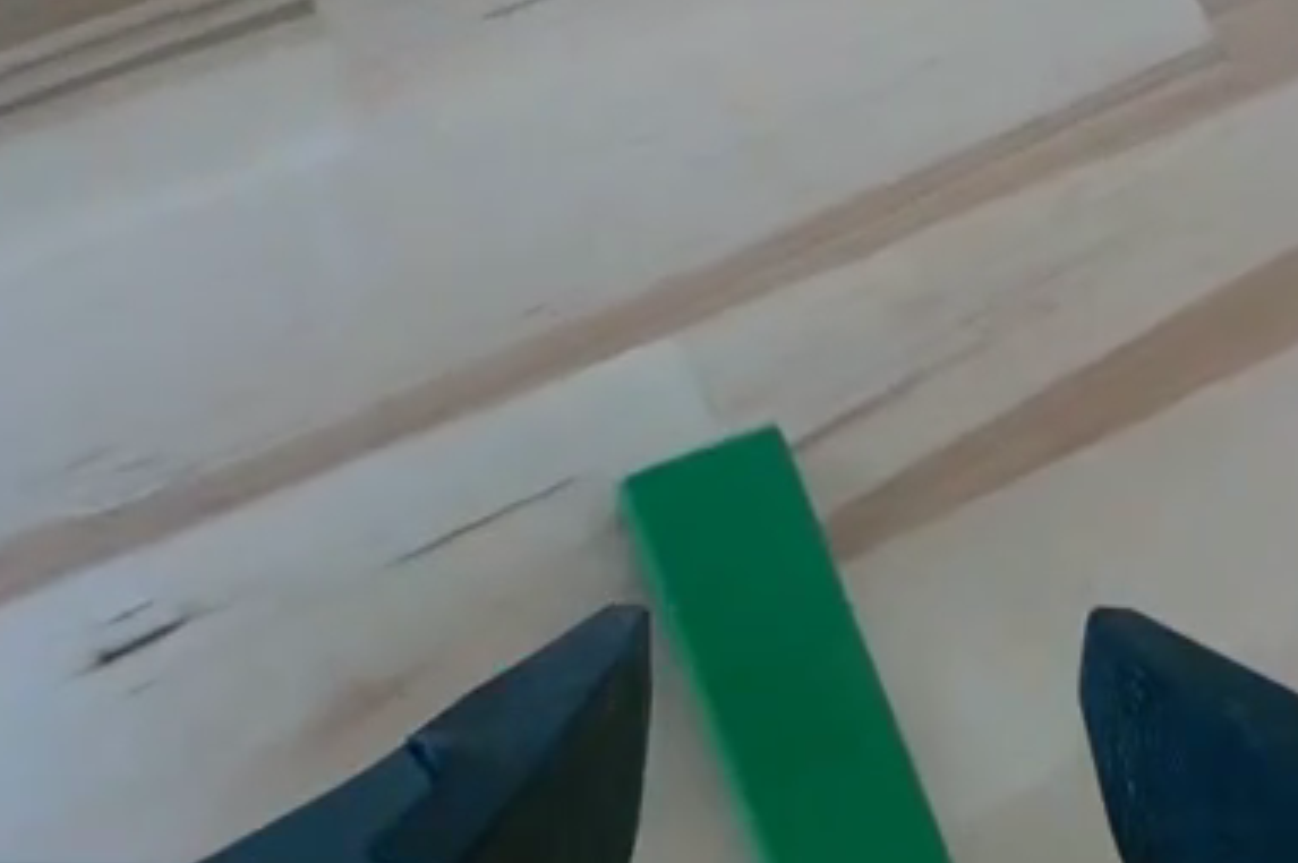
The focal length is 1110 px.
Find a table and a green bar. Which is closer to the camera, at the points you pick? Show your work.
Table: pixel (1119, 256), depth: about 19.0 cm
Green bar: pixel (793, 698), depth: about 15.3 cm
Comparison: 15.3 < 19.0
Answer: green bar
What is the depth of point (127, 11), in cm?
16.3
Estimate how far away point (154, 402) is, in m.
0.155
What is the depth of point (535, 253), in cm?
17.0
